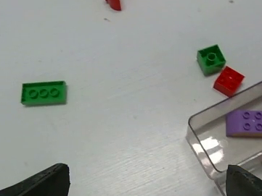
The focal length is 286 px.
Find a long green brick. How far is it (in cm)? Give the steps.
Position in the image: (43, 93)
Edge pixels: (21, 94), (66, 92)
Span in the image = sqrt((66 - 21)**2 + (94 - 92)**2) = 45 px
True span ~ 6.9 cm
Depth = focal length * true span / span in the image = 286 * 6.9 / 45 = 43.9 cm
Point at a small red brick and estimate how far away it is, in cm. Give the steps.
Position in the image: (227, 81)
Edge pixels: (221, 93), (235, 70)
Span in the image = sqrt((235 - 221)**2 + (93 - 70)**2) = 27 px
True span ~ 3.7 cm
Depth = focal length * true span / span in the image = 286 * 3.7 / 27 = 39.2 cm
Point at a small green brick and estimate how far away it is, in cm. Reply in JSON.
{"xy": [210, 59], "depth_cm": 42.3}
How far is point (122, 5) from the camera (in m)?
0.47
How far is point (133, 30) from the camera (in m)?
0.46
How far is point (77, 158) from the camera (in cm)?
39.9
